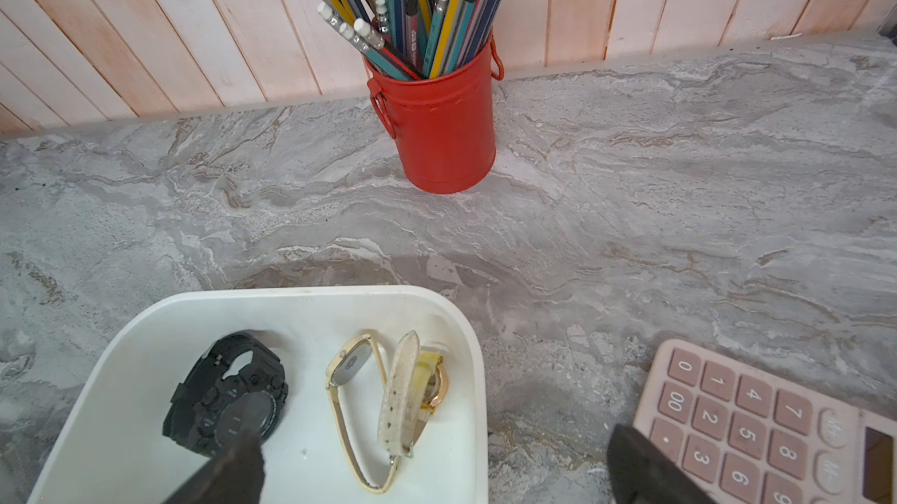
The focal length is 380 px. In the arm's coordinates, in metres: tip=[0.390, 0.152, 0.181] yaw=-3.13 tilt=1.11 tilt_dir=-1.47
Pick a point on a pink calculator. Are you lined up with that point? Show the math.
Pink calculator: at (806, 458)
Where the gripper would land if it went straight down: (483, 490)
Offset right in the picture ~ 0.162 m
Offset up in the picture ~ 0.015 m
Picture right, in the arm's axes = (cos(yaw), sin(yaw)) = (cos(-3.13), sin(-3.13)) = (-1.000, -0.012)
Picture up, in the arm's axes = (-sin(yaw), cos(yaw)) = (0.012, -1.000)
Move = offset right * picture right + offset up * picture up = 0.162 * (-1.000, -0.012) + 0.015 * (0.012, -1.000) = (-0.162, -0.017) m
New position = tip + move = (0.390, 0.152) + (-0.162, -0.017) = (0.228, 0.135) m
Length of the move = sqrt((-0.162)**2 + (-0.017)**2) = 0.163 m
Lined up (within 0.02 m)? 0.163 >= 0.02, so no
